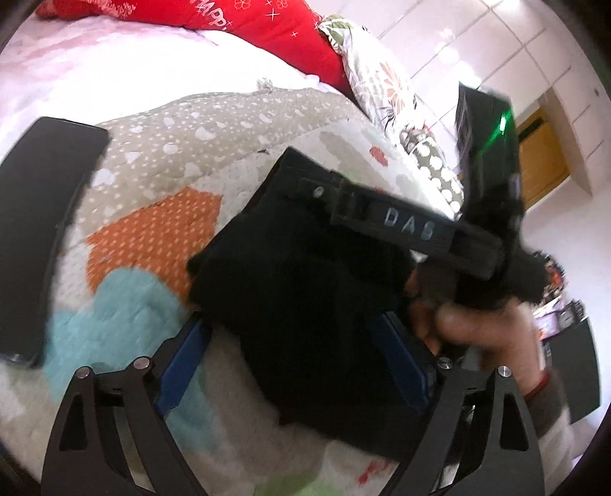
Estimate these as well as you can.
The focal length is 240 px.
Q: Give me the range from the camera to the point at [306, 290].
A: Around 12.3 cm.
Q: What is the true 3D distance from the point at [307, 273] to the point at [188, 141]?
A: Around 13.9 cm.
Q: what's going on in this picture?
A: a hand holding a black gripper device marked das is over some dark fabric on a patterned bed cover, with pillows and a tiled ceiling behind and another gripper's jaws in front.
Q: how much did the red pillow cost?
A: i can't tell its price from the photo.
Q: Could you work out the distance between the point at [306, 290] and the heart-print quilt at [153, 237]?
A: Around 8.9 cm.
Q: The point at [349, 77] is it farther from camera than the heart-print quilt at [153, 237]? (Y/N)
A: Y.
